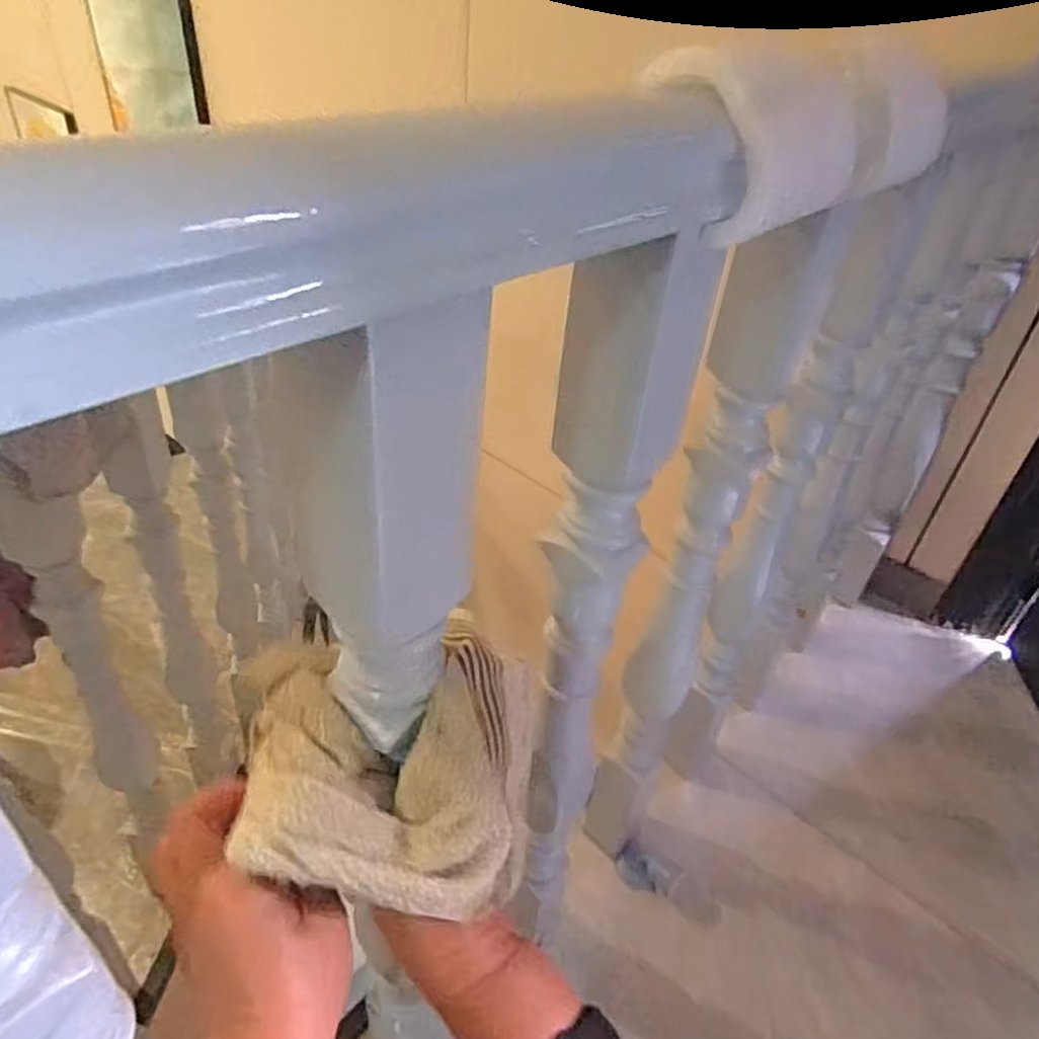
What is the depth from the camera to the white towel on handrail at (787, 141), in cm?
37.6
